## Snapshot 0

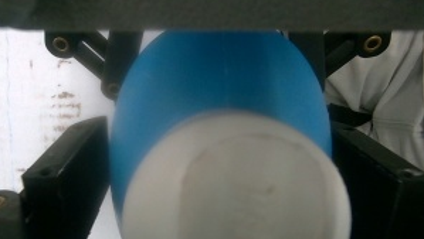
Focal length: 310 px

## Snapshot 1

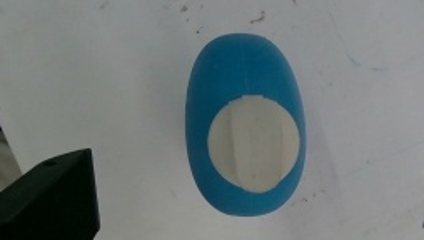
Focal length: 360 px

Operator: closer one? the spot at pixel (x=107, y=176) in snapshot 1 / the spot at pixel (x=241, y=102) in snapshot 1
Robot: the spot at pixel (x=241, y=102) in snapshot 1
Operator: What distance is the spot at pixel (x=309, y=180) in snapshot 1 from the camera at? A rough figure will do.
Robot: 32 cm
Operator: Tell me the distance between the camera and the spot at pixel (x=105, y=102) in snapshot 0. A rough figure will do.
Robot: 30 cm
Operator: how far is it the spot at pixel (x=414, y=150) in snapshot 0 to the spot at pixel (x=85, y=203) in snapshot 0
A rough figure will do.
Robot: 44 cm
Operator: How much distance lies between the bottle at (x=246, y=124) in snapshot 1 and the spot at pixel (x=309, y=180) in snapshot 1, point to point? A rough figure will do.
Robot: 21 cm
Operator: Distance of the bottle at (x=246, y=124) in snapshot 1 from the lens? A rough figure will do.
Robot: 13 cm
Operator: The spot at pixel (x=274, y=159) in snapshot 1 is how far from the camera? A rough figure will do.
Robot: 12 cm
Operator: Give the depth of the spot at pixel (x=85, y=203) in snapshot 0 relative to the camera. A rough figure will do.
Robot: 10 cm
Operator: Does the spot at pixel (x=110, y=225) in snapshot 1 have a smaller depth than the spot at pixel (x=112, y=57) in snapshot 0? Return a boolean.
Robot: false
